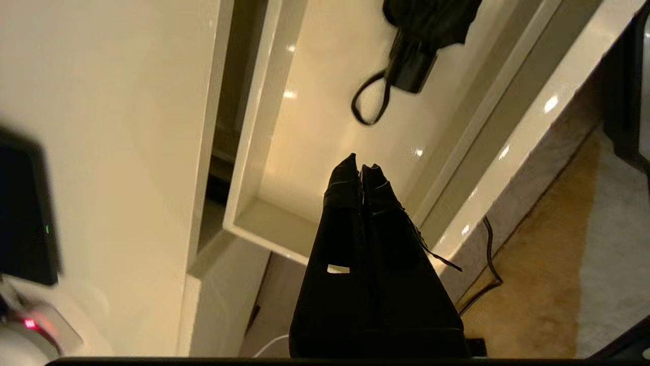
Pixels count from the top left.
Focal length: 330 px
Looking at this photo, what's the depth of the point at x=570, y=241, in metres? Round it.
0.67m or so.
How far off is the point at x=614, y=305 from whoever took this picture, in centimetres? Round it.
71cm, roughly.
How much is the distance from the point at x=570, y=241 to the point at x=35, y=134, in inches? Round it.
It's about 34in.
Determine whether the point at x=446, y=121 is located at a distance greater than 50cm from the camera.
no
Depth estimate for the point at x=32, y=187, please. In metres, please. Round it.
Approximately 0.33m.
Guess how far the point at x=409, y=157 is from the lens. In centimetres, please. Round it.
About 35cm.
